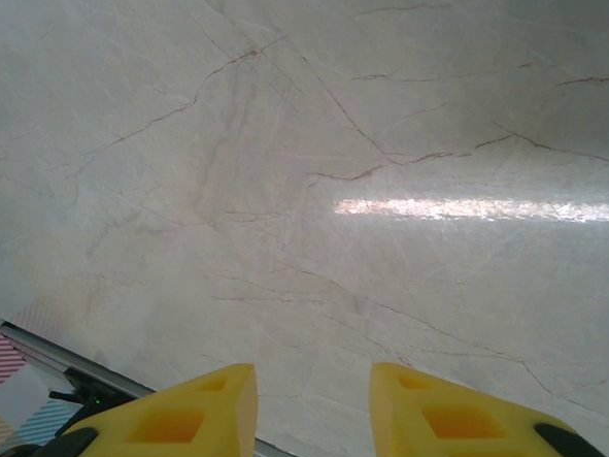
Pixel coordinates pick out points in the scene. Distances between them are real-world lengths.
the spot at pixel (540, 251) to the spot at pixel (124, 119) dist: 18cm
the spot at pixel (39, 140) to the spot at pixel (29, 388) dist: 65cm
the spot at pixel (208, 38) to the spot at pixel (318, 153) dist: 5cm
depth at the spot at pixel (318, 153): 14cm
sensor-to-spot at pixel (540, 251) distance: 12cm
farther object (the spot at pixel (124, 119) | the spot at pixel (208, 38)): the spot at pixel (124, 119)
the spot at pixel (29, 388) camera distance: 69cm
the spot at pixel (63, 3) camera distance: 16cm
